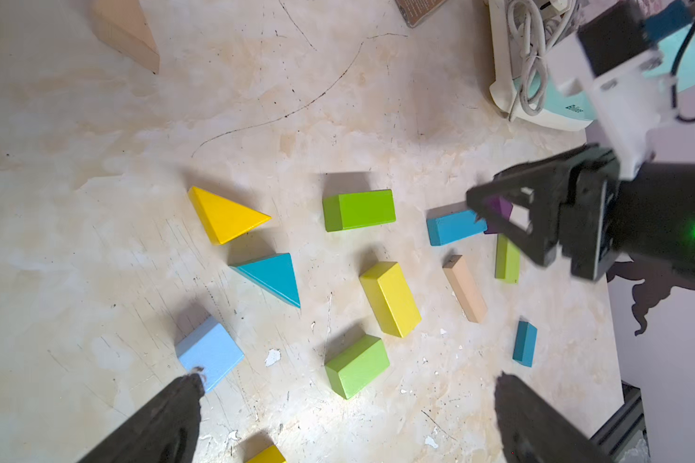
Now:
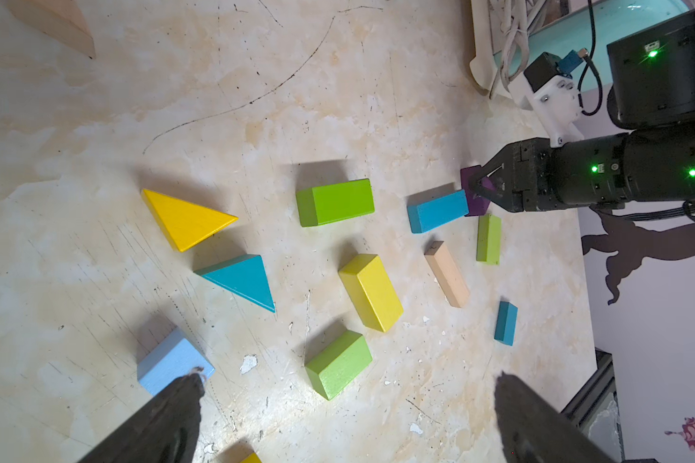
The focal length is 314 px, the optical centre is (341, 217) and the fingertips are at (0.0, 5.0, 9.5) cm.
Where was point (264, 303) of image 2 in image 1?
[291, 299]
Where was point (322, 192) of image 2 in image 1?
[347, 199]
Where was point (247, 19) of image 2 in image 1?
[286, 43]
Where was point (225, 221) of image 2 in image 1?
[259, 220]
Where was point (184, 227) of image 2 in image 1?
[224, 221]
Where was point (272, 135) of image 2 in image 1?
[303, 146]
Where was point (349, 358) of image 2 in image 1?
[367, 360]
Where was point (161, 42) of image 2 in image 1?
[212, 61]
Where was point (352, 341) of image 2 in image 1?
[370, 344]
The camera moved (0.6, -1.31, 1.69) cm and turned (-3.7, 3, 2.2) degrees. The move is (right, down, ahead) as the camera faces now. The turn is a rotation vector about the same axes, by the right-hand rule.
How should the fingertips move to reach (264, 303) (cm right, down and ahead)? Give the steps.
Same point in image 1: (291, 299)
Lens distortion: small
Corrected for the turn = (291, 299) rotated by (3.7, -3, -2.2) degrees = (278, 280)
Disparity in y = 280 - 303 = -23 px
Pixels from centre = 280 - 217 = 63 px
Depth = (focal length * move down - pixels from centre * move ahead) / disparity = (314 * (-1.31) - 63 * 1.69) / (-23) = (-411.34 - 106.47) / (-23) = -517.81 / (-23) = 22.5 cm
Right of the camera: about -5.5 cm
Down from the camera: about 5.8 cm
Offset = (right, down, depth) - fingertips = (-5.5, 5.8, 22.5) - (0.0, 5.0, 9.5) = (-5.5, 0.8, 13.0) cm
If I closed now, would that point be between the fingertips? no
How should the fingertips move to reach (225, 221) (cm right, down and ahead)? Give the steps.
Same point in image 1: (259, 220)
Lens distortion: small
Corrected for the turn = (259, 220) rotated by (3.7, -3, -2.2) degrees = (241, 203)
Disparity in y = 203 - 221 = -18 px
Pixels from centre = 203 - 217 = -14 px
Depth = (focal length * move down - pixels from centre * move ahead) / disparity = (314 * (-1.31) - (-14) * 1.69) / (-18) = (-411.34 - (-23.66)) / (-18) = -387.68 / (-18) = 21.5 cm
Right of the camera = (x - centre x) * depth / focal length = (225 - 341) * 21.5 / 314 = -7.9 cm
Down from the camera = (y - centre y) * depth / focal length = (221 - 217) * 21.5 / 314 = 0.3 cm
Offset = (right, down, depth) - fingertips = (-7.9, 0.3, 21.5) - (0.0, 5.0, 9.5) = (-7.9, -4.7, 12.0) cm
If I closed now, would that point be between the fingertips? no
